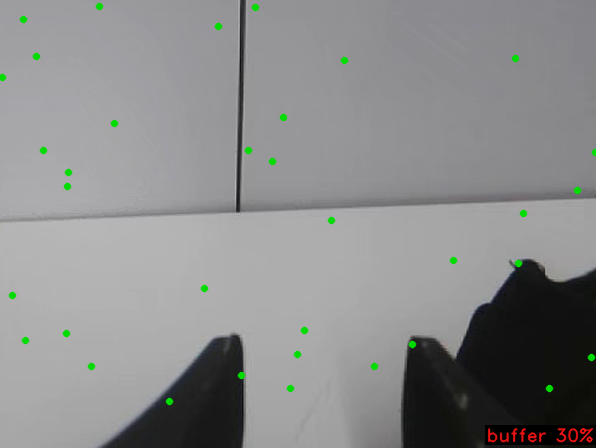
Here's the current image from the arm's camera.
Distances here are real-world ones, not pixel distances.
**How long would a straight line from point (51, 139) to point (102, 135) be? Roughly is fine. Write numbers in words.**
Four centimetres.

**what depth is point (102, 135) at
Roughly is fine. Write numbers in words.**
Fifty-three centimetres.

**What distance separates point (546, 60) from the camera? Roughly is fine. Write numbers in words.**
Fifty-seven centimetres.

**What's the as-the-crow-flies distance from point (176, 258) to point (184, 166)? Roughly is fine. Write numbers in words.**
Ten centimetres.

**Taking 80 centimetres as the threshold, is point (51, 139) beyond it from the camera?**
No.

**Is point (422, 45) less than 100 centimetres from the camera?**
Yes.

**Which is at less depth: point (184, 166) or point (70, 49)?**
Point (70, 49).

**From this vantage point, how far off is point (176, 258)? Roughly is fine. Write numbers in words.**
Fifty centimetres.

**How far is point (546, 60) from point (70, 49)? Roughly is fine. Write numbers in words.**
Forty-three centimetres.

